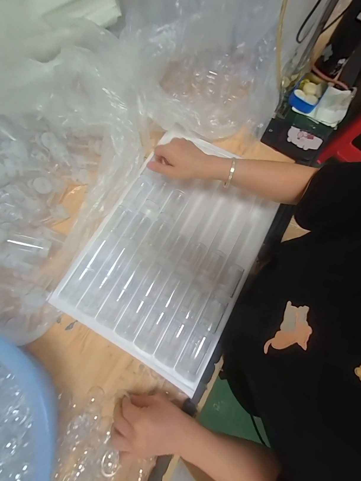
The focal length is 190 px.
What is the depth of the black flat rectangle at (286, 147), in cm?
50.6
